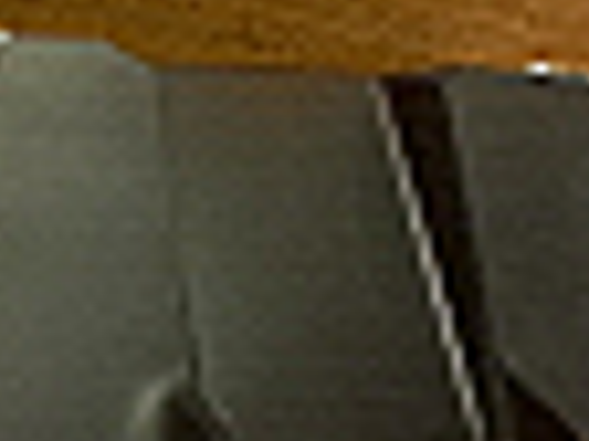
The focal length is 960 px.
Input: the depth at point x=541, y=299?
Output: 59.9 cm
Input: Is it point x=163, y=89 or point x=394, y=36 that's closer to the camera?
Output: Point x=163, y=89
Input: Tell me if point x=184, y=278 is nearer to the camera than 100 cm. Write 1 for yes and 0 for no.
Output: 1
Input: What distance is point x=341, y=372 from the camera at?
Output: 54.8 cm
Input: Say how far point x=541, y=299 is from point x=394, y=36.
Output: 23.0 cm
